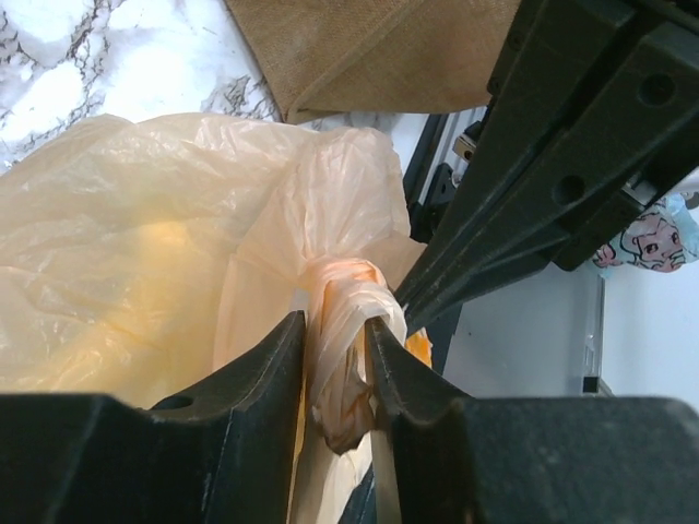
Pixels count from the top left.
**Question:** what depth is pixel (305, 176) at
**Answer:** approximately 0.172 m

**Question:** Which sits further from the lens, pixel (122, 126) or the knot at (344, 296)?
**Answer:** pixel (122, 126)

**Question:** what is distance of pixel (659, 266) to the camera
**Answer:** approximately 0.823 m

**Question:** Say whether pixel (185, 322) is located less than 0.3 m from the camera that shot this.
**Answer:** yep

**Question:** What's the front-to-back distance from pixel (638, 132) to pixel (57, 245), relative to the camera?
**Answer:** approximately 0.110 m

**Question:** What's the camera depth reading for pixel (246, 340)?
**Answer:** approximately 0.203 m

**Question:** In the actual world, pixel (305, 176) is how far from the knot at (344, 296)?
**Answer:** approximately 0.062 m

